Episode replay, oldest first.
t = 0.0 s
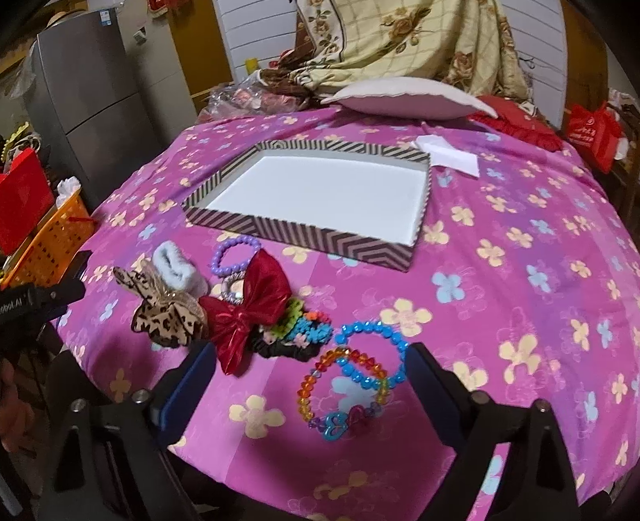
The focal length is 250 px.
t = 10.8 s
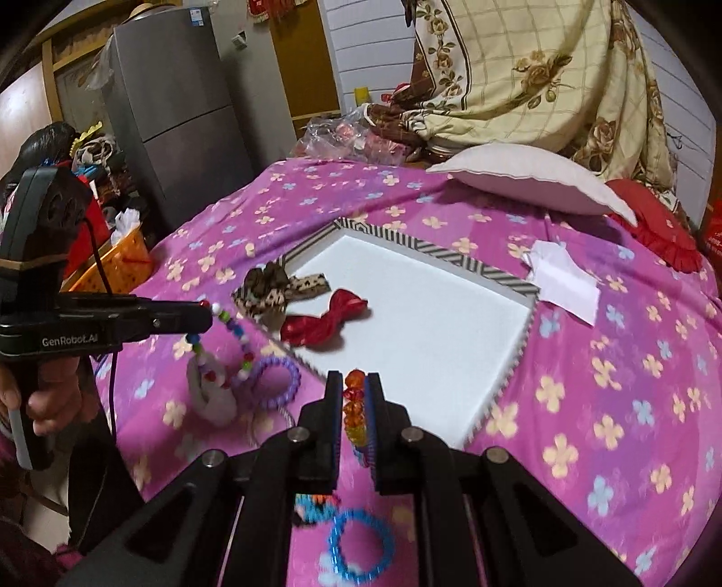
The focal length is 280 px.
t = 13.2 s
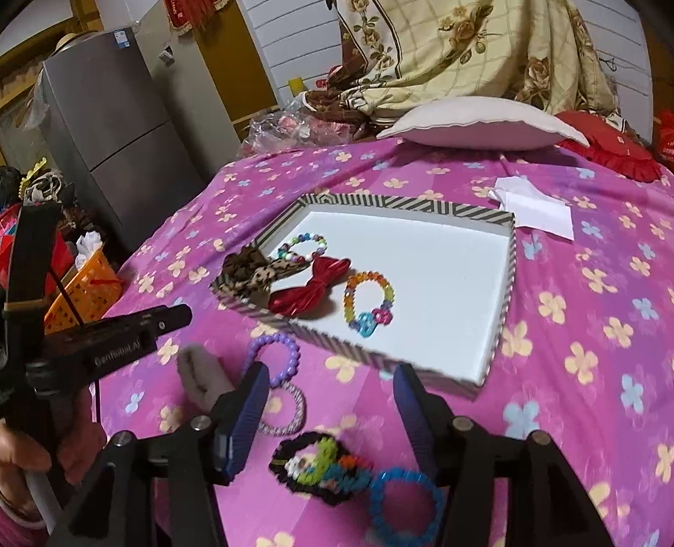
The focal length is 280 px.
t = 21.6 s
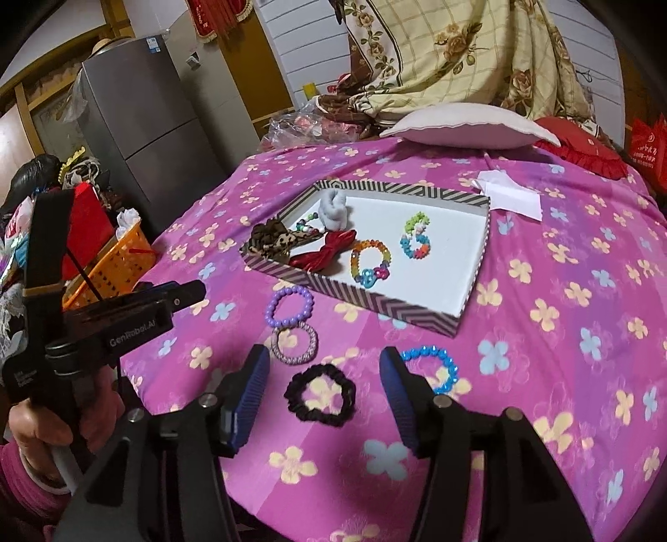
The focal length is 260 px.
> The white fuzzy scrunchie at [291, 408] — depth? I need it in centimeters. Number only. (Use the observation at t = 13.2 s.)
22.5
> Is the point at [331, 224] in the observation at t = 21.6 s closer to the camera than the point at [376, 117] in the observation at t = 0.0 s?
yes
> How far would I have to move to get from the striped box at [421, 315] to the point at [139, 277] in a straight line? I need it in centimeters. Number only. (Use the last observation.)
64.3
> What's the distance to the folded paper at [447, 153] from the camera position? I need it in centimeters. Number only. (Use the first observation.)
38.0
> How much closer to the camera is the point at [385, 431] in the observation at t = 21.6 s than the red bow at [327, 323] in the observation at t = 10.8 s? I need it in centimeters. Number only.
11.6
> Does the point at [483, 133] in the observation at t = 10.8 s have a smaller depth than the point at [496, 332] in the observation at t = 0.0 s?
no
